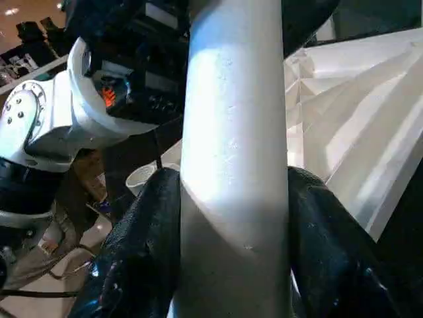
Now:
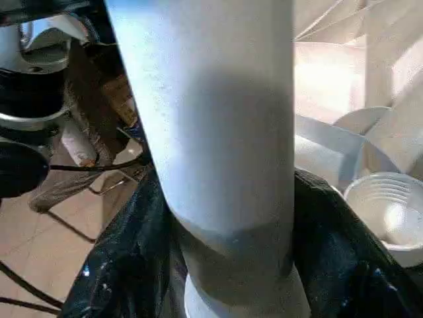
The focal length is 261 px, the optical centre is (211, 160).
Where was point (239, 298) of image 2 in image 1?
out of view
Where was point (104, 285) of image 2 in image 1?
on the gripper
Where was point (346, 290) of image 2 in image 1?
on the gripper
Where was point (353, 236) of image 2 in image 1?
on the gripper
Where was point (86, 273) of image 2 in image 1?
on the gripper
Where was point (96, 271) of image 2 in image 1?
on the gripper
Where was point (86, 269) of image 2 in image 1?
on the gripper
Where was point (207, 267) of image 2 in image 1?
on the gripper
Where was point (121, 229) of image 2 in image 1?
on the gripper
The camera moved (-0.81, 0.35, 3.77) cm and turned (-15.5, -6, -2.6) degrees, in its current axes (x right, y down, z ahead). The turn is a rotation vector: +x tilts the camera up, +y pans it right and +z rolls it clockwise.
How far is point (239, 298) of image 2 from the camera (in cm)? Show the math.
Same point in image 1: out of view, so can't triangulate
Estimated depth ≈ 7.8 cm
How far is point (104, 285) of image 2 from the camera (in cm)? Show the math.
Same point in image 1: it moves with the camera, so can't triangulate
Estimated depth ≈ 4.8 cm
